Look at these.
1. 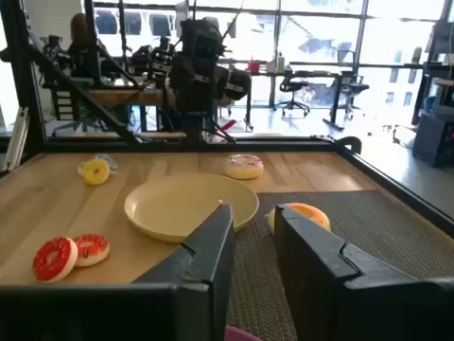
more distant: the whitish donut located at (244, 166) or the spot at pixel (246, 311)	the whitish donut located at (244, 166)
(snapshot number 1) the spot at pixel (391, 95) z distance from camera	4.1m
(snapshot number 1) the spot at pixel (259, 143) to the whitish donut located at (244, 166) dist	0.2m
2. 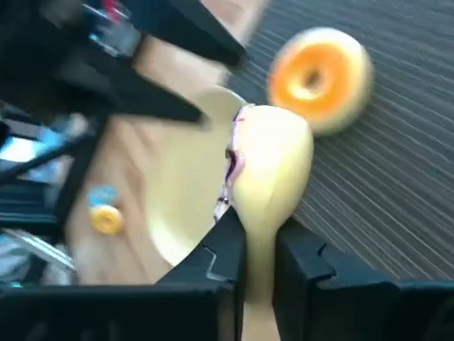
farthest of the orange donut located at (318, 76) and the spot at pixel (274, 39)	the spot at pixel (274, 39)
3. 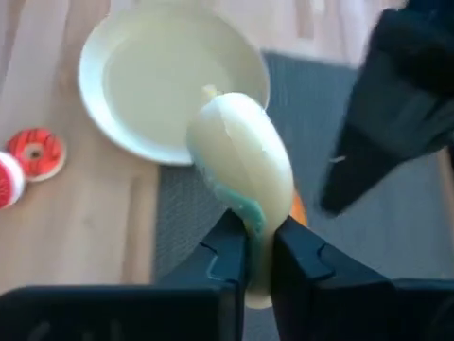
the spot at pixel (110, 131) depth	0.3m
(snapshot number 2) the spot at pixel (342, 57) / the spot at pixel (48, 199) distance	0.7m
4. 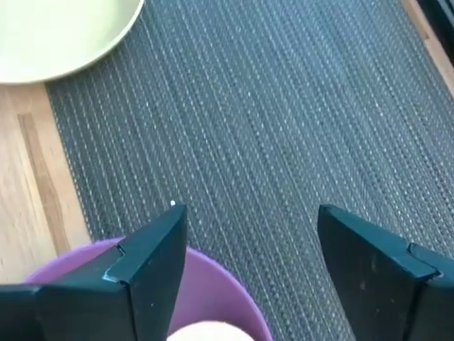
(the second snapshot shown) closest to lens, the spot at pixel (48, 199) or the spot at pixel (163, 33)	the spot at pixel (163, 33)
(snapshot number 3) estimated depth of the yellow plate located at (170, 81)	0.3m
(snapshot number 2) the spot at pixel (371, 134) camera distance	0.2m
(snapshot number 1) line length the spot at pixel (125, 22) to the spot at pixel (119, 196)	3.5m
